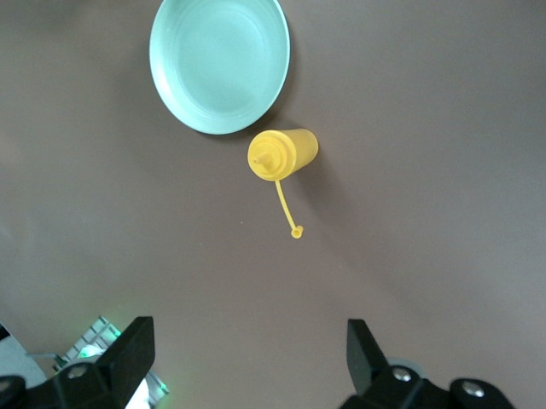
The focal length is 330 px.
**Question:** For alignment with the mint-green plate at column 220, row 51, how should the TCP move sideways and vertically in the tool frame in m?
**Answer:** left: 0.059 meters and up: 0.232 meters

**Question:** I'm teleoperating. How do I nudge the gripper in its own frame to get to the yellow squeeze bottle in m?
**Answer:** right: 0.014 meters, up: 0.091 meters and forward: 0.140 meters

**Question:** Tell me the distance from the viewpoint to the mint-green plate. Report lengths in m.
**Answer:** ~0.437 meters

